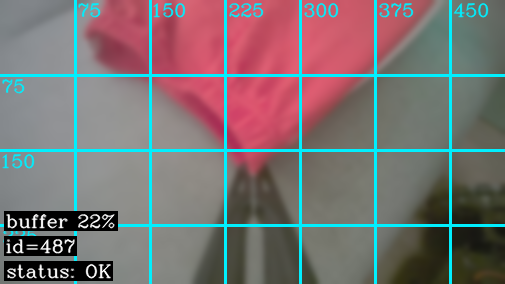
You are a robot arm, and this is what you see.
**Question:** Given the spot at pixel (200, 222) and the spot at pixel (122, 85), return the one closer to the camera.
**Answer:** the spot at pixel (200, 222)

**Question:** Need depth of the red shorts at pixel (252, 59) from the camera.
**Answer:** 0.125 m

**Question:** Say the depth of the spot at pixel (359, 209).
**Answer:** 0.140 m

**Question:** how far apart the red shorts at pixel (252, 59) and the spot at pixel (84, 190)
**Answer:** 0.144 m

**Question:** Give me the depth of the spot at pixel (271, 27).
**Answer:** 0.132 m

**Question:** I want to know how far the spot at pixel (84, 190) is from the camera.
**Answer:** 0.128 m

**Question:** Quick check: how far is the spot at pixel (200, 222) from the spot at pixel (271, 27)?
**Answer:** 0.140 m

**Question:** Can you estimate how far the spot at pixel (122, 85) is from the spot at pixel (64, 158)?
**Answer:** 0.074 m

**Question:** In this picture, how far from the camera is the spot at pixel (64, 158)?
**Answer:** 0.137 m

